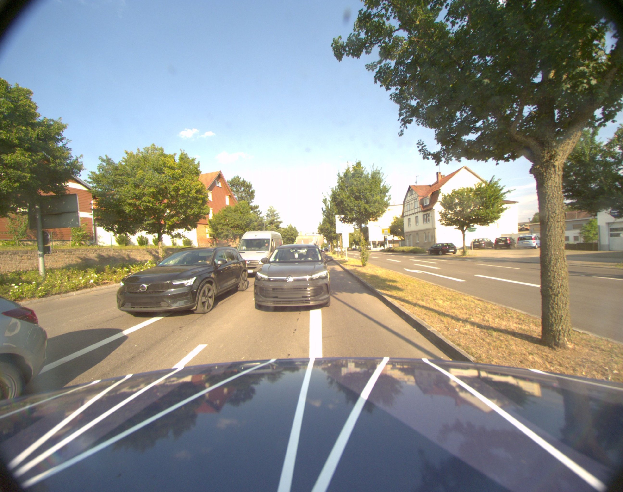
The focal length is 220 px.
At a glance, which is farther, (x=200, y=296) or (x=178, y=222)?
(x=178, y=222)

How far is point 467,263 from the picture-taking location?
625 inches

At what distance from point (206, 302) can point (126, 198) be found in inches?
454

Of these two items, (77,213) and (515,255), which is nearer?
(77,213)

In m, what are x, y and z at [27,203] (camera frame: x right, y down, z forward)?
(-12.83, -2.03, 9.84)

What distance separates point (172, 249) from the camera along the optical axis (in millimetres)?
24781

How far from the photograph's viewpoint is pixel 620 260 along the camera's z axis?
1344cm

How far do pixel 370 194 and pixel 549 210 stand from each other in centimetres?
932

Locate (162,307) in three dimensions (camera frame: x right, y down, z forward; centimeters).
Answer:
(-305, 120, 443)

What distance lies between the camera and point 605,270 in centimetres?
1057

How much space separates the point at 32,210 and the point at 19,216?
1982 millimetres

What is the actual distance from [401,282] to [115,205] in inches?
631

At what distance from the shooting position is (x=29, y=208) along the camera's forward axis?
30.7 feet

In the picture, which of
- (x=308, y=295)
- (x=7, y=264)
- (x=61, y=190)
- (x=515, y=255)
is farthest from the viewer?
(x=515, y=255)

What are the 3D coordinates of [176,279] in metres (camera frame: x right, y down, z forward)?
(-3.03, 0.70, 4.88)

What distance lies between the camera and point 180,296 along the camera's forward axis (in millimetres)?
4651

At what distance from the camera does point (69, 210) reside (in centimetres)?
925

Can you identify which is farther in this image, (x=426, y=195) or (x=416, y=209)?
(x=416, y=209)

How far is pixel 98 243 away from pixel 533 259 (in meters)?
37.8

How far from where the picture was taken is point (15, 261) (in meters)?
14.0

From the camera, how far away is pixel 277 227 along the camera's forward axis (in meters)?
50.4

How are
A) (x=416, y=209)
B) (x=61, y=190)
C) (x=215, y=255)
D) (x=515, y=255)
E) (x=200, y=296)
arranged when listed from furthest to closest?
(x=416, y=209)
(x=515, y=255)
(x=61, y=190)
(x=215, y=255)
(x=200, y=296)

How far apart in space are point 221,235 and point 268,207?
29.3 m
